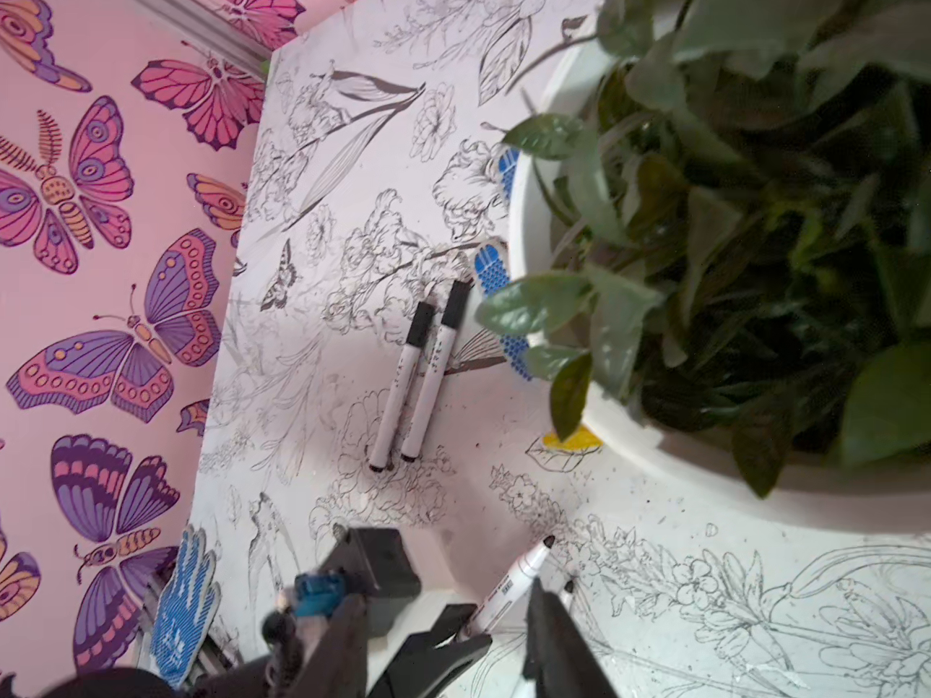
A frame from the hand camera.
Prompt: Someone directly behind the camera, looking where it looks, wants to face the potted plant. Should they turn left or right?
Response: right

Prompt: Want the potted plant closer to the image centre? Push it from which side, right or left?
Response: right

